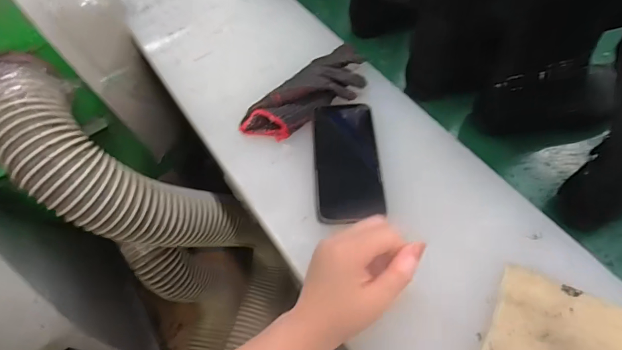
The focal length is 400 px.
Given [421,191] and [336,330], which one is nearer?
[336,330]

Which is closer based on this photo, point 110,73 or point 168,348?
point 110,73

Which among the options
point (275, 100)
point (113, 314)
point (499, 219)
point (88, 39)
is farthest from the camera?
point (113, 314)

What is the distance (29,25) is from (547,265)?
73.6cm

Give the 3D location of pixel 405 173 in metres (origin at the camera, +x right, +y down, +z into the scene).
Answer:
(0.107, -0.002, 0.449)

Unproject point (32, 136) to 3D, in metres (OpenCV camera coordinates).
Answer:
(-0.365, -0.050, 0.521)

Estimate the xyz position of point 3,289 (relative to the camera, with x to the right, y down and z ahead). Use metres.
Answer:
(-0.546, 0.203, 0.708)

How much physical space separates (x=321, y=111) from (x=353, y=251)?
0.23 m

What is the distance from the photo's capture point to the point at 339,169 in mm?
468

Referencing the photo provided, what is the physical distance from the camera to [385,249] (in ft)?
1.00

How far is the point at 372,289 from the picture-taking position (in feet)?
0.98

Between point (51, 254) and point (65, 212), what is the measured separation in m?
0.33

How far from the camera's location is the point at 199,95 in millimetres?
543

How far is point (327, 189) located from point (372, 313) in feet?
0.60

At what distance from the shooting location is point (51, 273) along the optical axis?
80.4cm

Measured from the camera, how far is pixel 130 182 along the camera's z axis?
588mm

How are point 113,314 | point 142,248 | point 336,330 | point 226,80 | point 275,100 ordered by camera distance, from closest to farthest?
point 336,330
point 275,100
point 226,80
point 142,248
point 113,314

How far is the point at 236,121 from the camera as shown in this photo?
51.0cm

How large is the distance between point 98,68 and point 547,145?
0.67 meters

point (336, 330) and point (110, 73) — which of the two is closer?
point (336, 330)

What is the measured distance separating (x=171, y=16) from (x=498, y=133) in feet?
1.70

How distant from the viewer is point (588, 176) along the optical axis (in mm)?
419

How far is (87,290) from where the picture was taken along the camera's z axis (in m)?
0.90
